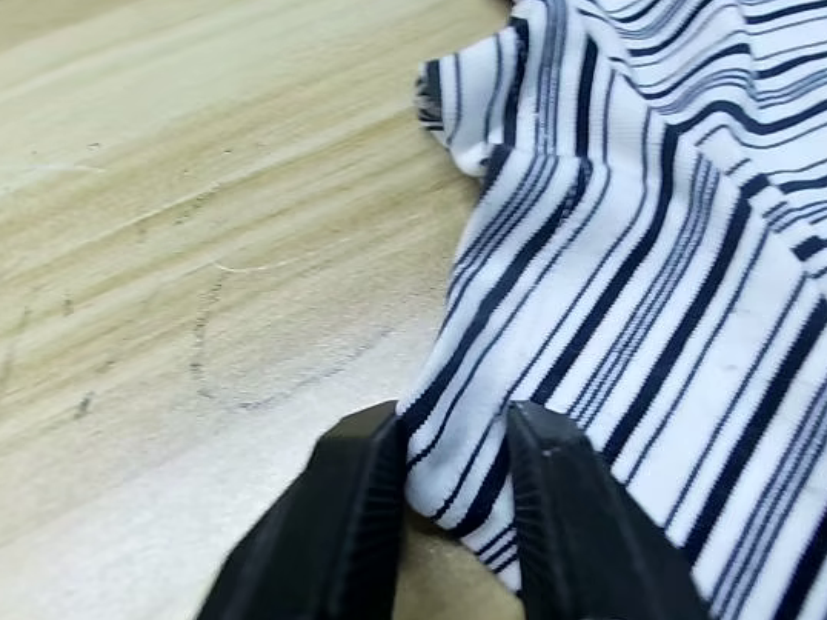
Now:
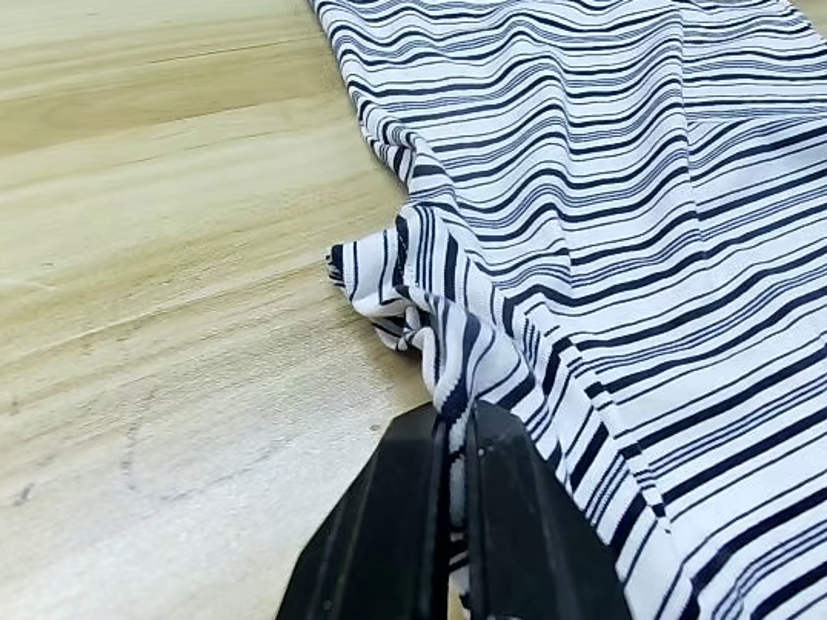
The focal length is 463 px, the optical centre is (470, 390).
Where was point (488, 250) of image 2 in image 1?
[628, 68]
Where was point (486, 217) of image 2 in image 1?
[626, 27]
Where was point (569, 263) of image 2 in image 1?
[753, 73]
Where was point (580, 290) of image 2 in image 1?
[771, 111]
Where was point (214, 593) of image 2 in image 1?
hidden
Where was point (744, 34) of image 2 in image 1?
out of view
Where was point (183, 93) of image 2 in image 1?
out of view
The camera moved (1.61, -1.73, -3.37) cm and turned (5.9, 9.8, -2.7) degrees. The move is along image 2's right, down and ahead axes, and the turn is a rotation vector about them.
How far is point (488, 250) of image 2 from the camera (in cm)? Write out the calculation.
In image 1: (628, 68)
Lens distortion: small
Without the rotation = (628, 68) rotated by (-5.9, -9.8, 2.7) degrees = (549, 151)
Parallax in y = 151 - 250 = -99 px
Pixels from centre = 151 - 390 = -239 px
Depth = (focal length × move down - pixels from centre × move ahead) / parallax = (463 × (-1.73) - (-239) × (-3.37)) / (-99) = (-800.99 - 805.43) / (-99) = -1606.42 / (-99) = 16.2 cm
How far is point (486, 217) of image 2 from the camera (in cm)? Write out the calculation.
In image 1: (626, 27)
Lens distortion: small
Without the rotation = (626, 27) rotated by (-5.9, -9.8, 2.7) degrees = (548, 116)
Parallax in y = 116 - 217 = -101 px
Pixels from centre = 116 - 390 = -274 px
Depth = (focal length × move down - pixels from centre × move ahead) / parallax = (463 × (-1.73) - (-274) × (-3.37)) / (-101) = (-800.99 - 923.38) / (-101) = -1724.37 / (-101) = 17.1 cm
